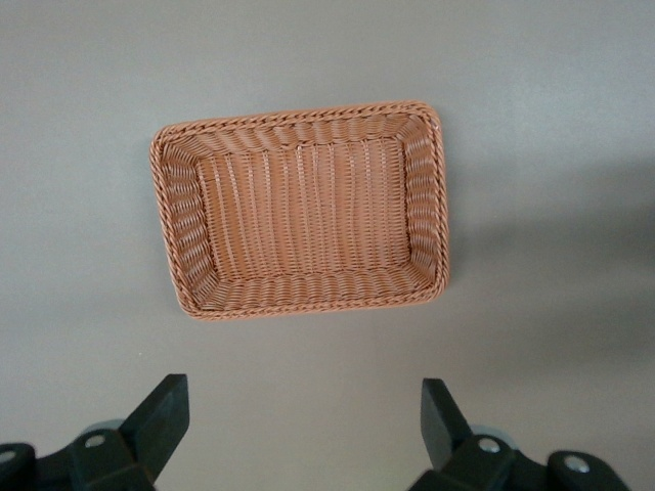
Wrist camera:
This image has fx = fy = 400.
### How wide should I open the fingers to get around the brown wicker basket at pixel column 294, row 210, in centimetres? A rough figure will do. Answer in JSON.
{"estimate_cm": 24}

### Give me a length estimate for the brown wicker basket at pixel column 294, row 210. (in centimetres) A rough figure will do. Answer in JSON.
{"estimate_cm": 34}

